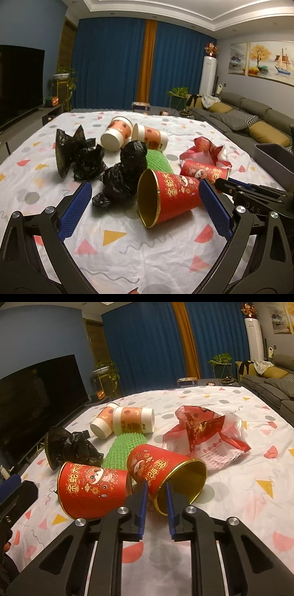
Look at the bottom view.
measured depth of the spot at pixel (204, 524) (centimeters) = 6.1
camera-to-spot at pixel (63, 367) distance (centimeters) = 142.4
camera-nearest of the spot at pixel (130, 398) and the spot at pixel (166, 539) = spot at pixel (166, 539)
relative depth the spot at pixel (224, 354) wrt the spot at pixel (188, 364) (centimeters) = -165.4
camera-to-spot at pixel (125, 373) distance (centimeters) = 311.6
